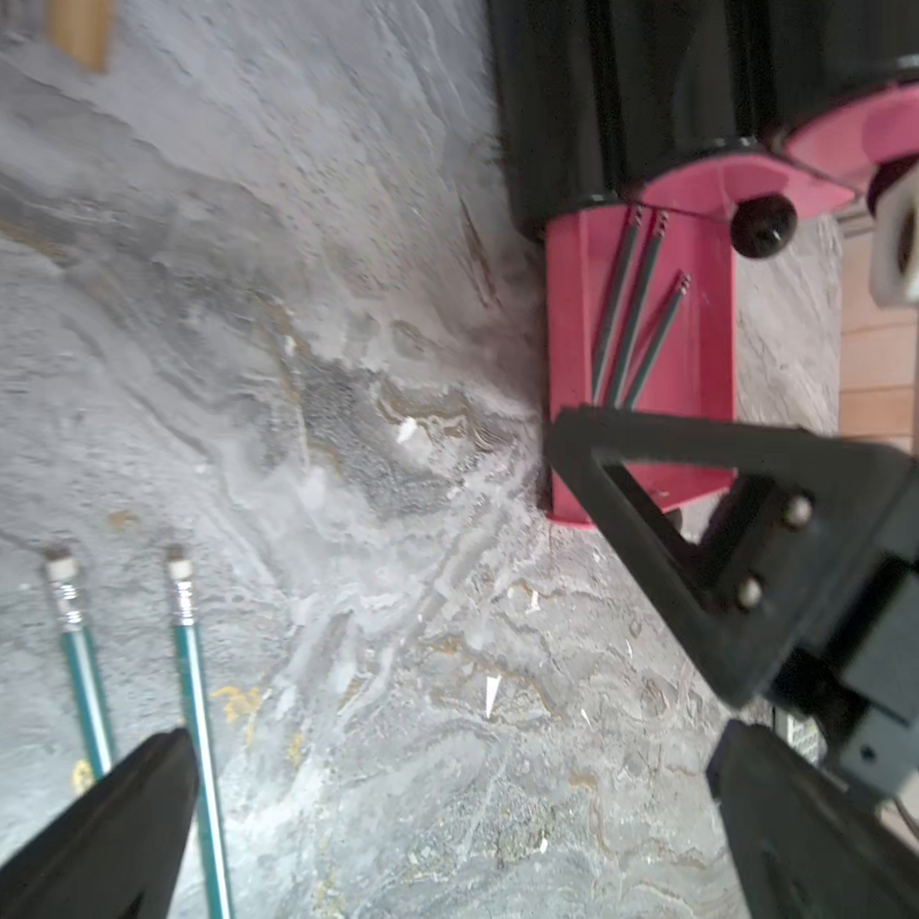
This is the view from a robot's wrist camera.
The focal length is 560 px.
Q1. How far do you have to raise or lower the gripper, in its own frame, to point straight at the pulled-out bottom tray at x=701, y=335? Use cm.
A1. down by 2.9

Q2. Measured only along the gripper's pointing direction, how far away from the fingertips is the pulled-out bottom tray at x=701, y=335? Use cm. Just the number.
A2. 30.0

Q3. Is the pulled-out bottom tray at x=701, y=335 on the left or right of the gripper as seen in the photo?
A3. right

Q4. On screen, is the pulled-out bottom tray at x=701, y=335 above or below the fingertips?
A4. above

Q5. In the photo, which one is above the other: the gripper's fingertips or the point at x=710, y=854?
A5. the gripper's fingertips

